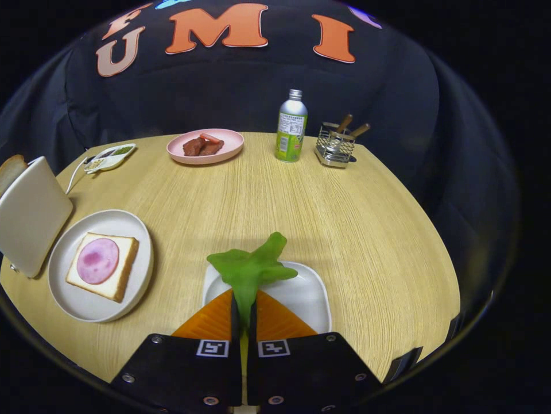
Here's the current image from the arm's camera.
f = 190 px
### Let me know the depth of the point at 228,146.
49.1 centimeters

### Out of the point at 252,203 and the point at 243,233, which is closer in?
The point at 243,233

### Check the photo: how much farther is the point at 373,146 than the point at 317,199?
34.4 centimeters

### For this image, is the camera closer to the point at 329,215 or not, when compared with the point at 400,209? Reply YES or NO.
YES

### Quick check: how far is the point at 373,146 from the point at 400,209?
46.0 centimeters

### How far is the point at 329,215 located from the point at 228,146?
35.1 centimeters

